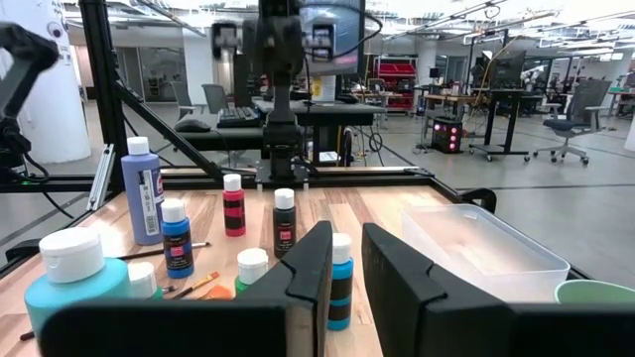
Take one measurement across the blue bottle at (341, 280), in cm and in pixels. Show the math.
True size ≈ 10.5 cm
Opposite edges: (338, 331), (344, 233)
Size in pixels = sqrt((344 - 338)^2 + (331 - 233)^2) = 98 px
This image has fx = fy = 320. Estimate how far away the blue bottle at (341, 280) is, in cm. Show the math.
Distance = focal length * true size / size in pixels = 320 * 10.5 / 98 = 34.3 cm
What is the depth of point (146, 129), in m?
0.754
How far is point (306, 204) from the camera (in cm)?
67.8
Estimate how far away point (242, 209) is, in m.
0.538
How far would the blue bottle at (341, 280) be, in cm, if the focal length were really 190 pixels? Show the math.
Distance = focal length * true size / size in pixels = 190 * 10.5 / 98 = 20.4 cm
